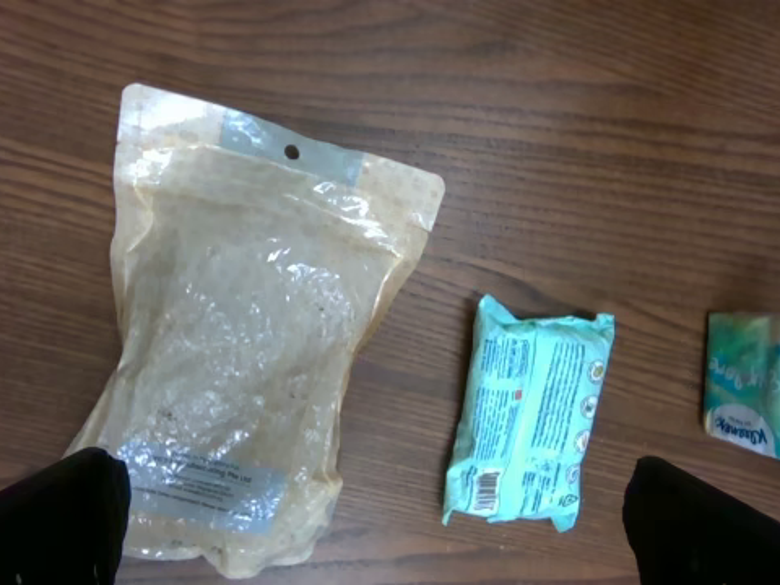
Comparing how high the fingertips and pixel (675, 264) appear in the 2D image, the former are lower.
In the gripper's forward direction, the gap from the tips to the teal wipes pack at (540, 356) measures 162 mm.
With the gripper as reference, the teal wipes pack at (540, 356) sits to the right.
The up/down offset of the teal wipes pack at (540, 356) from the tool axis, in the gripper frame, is 78 mm down.
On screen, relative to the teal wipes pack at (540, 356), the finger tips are lower.
